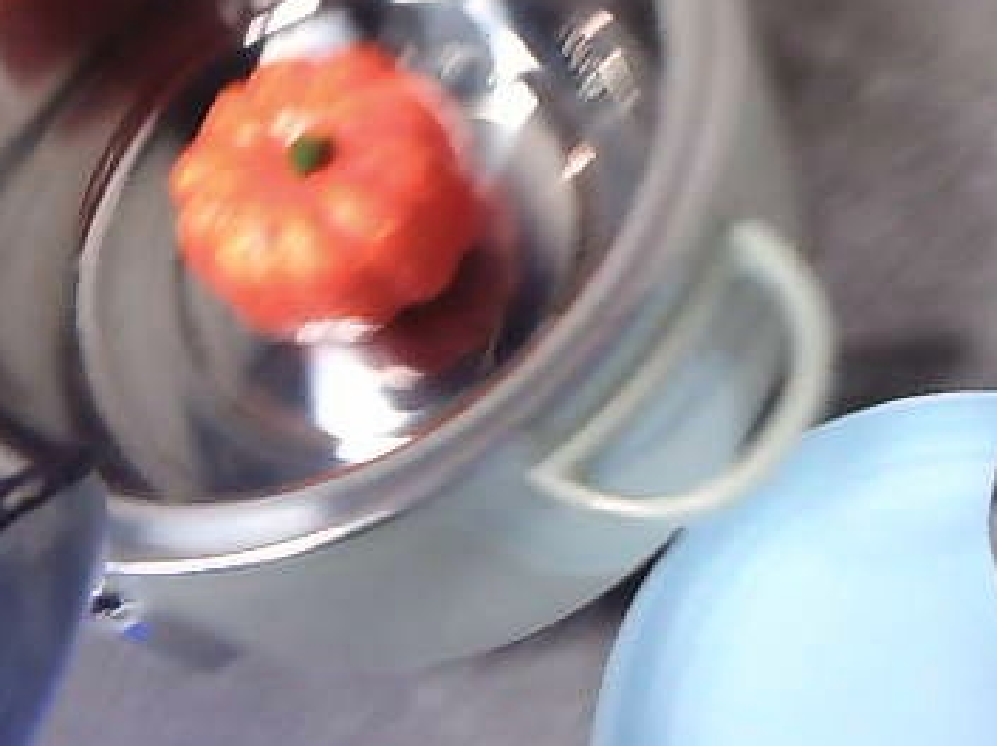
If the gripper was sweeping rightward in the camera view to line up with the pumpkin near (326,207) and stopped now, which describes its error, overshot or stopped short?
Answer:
overshot
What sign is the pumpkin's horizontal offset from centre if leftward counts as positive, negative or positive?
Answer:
positive
